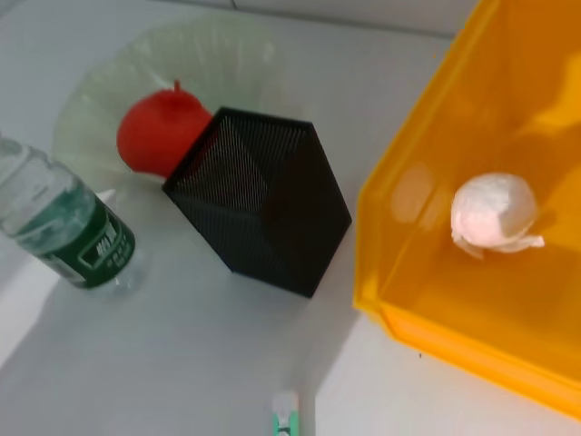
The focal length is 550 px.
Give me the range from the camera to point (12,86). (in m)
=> 0.682
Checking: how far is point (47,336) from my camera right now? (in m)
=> 0.432
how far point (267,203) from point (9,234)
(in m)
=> 0.179
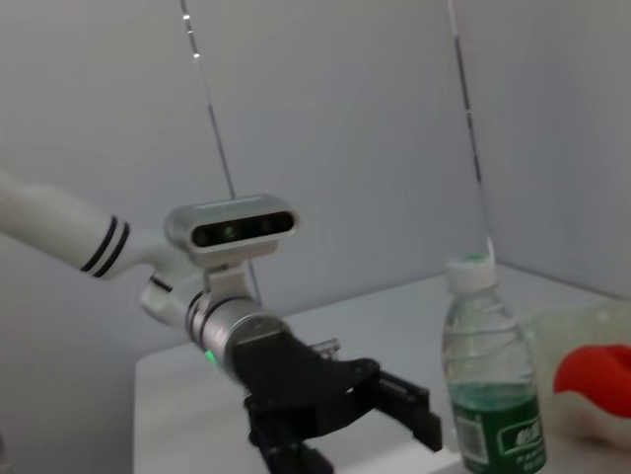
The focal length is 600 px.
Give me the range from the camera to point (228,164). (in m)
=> 0.892
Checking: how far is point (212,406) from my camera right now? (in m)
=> 0.670
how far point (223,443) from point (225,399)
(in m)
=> 0.101
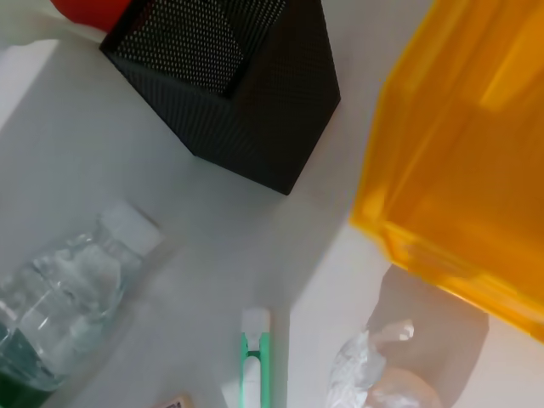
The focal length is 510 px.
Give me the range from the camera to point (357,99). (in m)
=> 0.318
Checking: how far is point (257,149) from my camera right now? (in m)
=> 0.249
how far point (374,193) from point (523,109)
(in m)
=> 0.130
